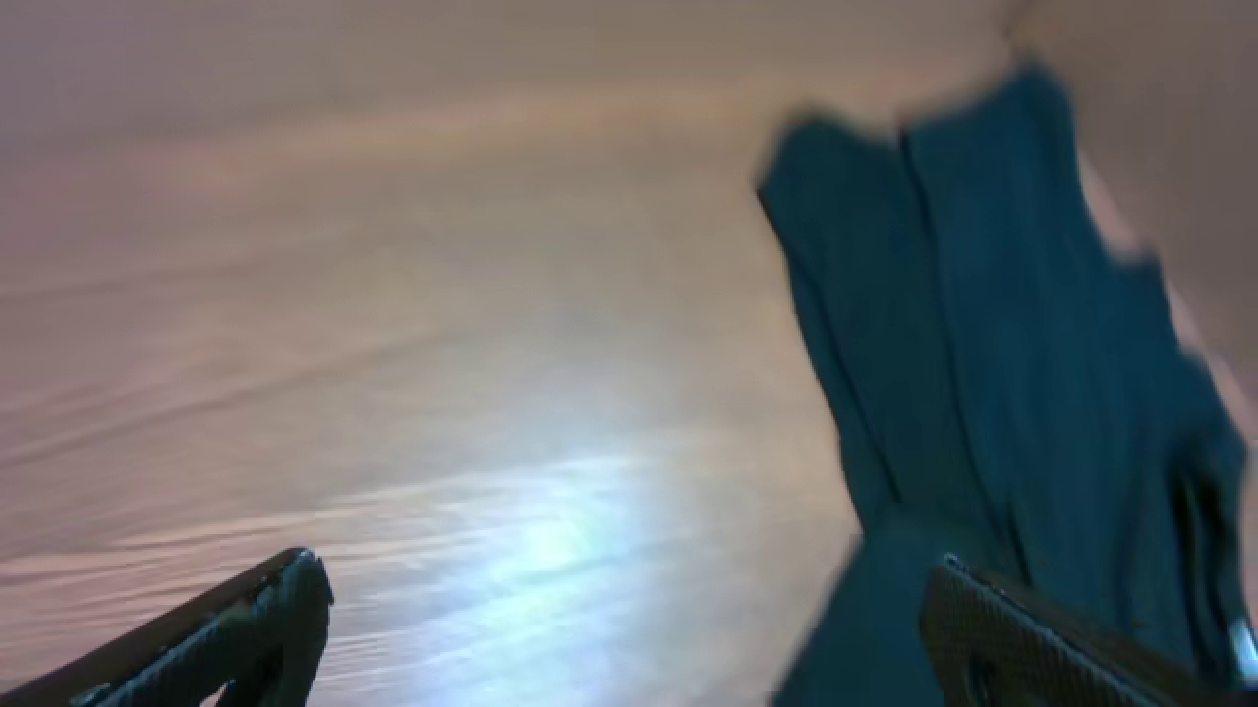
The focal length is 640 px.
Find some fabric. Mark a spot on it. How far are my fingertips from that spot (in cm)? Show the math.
Where the fingertips would meet: at (621, 585), depth ≈ 9.5 cm
Fabric: at (1042, 440), depth ≈ 47.1 cm
Ahead = object depth - fingertip depth = 47.1 - 9.5 = 37.6 cm
Right of the fingertips ≈ 31.3 cm
Down from the fingertips ≈ 3.2 cm
Total distance = √(ahead² + right² + down²) = √(37.6² + 31.3² + 3.2²) = 49.0 cm
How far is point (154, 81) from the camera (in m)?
0.530
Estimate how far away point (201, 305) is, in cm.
50.7
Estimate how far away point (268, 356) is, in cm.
48.8
